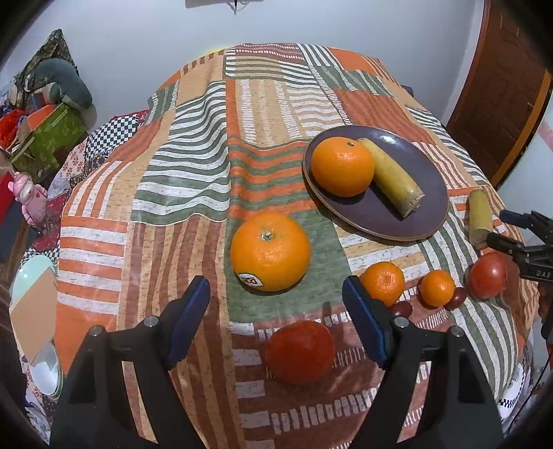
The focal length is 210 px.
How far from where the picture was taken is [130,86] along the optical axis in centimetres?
84.4

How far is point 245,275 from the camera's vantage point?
0.489 feet

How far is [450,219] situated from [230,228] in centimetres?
26.0

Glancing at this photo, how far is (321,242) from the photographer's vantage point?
0.633ft

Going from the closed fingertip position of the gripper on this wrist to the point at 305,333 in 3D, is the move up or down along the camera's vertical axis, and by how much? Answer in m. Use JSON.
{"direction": "down", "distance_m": 0.032}

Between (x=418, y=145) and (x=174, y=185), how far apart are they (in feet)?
1.223

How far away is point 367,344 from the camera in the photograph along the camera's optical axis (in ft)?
0.239

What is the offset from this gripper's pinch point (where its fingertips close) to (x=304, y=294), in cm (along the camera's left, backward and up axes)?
(-2.2, -3.3, -2.3)

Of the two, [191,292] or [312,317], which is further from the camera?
[312,317]

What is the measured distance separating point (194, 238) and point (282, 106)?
275 millimetres

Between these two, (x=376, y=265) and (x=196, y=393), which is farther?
(x=376, y=265)

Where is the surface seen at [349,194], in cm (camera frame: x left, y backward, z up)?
(-7.3, -20.3, 2.9)

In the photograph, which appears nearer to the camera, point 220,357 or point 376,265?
point 220,357

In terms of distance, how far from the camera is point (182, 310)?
0.079 meters

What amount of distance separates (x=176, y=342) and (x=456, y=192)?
0.358 meters

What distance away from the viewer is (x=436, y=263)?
170 mm

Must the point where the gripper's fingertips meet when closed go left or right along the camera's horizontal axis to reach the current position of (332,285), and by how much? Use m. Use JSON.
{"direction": "right", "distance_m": 0.047}

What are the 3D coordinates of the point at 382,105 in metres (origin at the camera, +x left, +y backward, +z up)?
(-0.225, -0.363, 0.251)

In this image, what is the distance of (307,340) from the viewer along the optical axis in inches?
4.43

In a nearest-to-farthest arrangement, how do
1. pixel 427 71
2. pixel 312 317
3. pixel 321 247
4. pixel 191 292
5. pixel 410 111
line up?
pixel 191 292 < pixel 312 317 < pixel 321 247 < pixel 410 111 < pixel 427 71

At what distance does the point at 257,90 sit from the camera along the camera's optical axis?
1.092 ft

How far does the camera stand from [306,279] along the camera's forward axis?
0.562 ft

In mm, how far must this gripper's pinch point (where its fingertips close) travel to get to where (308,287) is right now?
48

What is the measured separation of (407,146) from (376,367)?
0.288 m

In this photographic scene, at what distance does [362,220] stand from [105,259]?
0.861ft

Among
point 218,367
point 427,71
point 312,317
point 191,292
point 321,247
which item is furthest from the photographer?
point 427,71

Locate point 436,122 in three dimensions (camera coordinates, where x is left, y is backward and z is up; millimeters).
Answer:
(-430, -404, 274)
